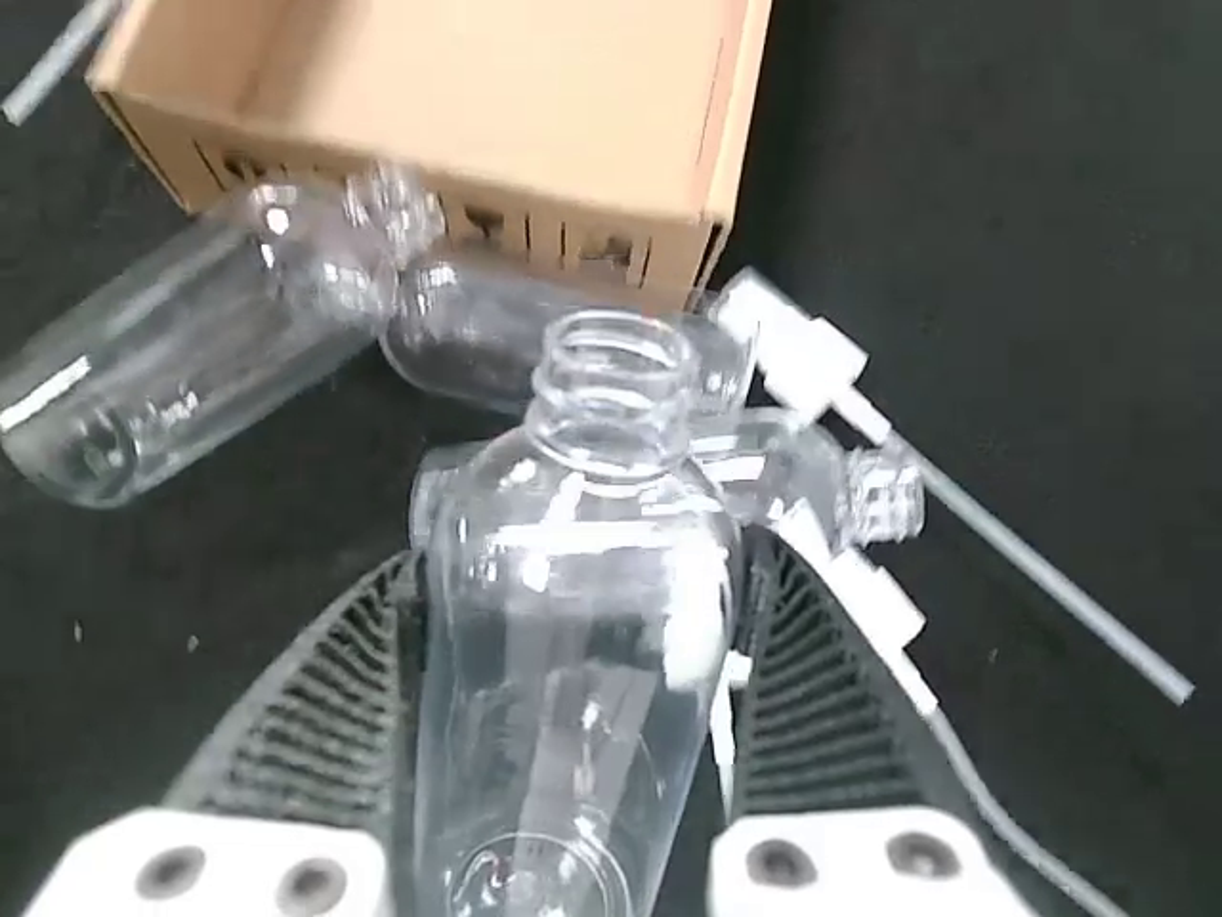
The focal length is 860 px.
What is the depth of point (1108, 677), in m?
0.222
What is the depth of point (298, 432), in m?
0.233
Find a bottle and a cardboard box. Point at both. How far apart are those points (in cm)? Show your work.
Bottle: pixel (583, 577), depth: about 11.4 cm
Cardboard box: pixel (575, 128), depth: about 26.5 cm
Difference in the image plane: about 11.5 cm
Depth difference = 26.5 - 11.4 = 15.1 cm
Total distance = sqrt(difference in the image plane^2 + depth difference^2) = sqrt(11.5^2 + 15.1^2) = 19.0 cm
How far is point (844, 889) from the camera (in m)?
0.072
